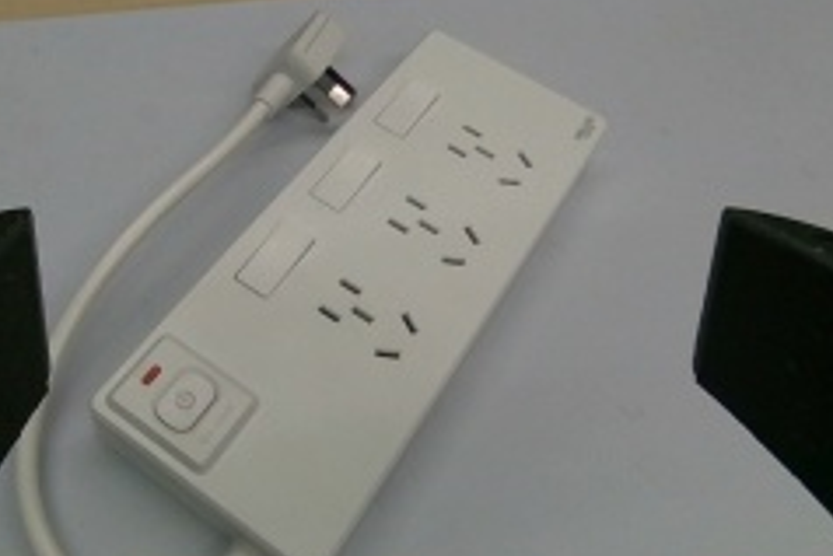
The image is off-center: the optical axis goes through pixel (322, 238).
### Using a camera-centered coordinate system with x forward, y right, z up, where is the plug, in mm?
[303, -8, 62]

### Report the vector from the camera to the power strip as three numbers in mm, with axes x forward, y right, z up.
[234, -17, -50]

